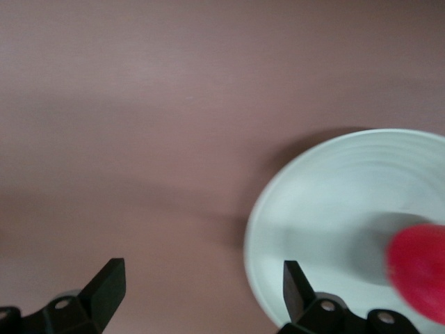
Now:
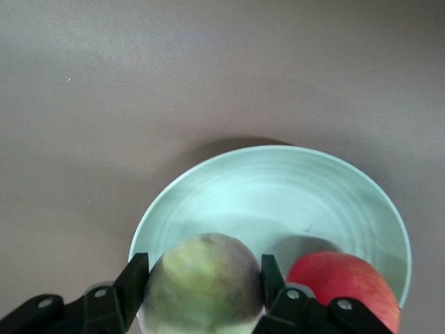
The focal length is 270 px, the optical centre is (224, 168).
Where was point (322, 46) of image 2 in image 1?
[405, 38]
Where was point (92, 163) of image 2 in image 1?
[208, 163]
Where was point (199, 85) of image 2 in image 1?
[295, 88]
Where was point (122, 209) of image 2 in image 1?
[233, 200]
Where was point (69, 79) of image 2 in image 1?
[188, 97]
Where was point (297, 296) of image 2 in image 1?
on the gripper
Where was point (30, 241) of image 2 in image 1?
[159, 233]
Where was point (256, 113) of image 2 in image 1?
[347, 105]
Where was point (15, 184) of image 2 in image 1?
[148, 186]
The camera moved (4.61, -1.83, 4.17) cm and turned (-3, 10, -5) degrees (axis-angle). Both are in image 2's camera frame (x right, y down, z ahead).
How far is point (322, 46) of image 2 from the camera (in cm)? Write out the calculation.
Same point in image 1: (405, 38)
Lens distortion: small
Corrected for the turn = (405, 38) rotated by (3, -10, 5) degrees = (357, 47)
Parallax in x = 357 - 322 = 35 px
Pixels from centre = 357 - 224 = 133 px
Depth = (focal length * move right - pixels from centre * move ahead) / parallax = (270 * 4.61 - 133 * 4.17) / 35 = (1244.7 - 554.61) / 35 = 690.09 / 35 = 19.7 cm
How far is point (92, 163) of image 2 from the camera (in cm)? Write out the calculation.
Same point in image 1: (208, 163)
Lens distortion: small
Corrected for the turn = (208, 163) rotated by (3, -10, 5) degrees = (161, 145)
Parallax in x = 161 - 92 = 69 px
Pixels from centre = 161 - 224 = -63 px
Depth = (focal length * move right - pixels from centre * move ahead) / parallax = (270 * 4.61 - (-63) * 4.17) / 69 = (1244.7 - (-262.71)) / 69 = 1507.41 / 69 = 21.8 cm
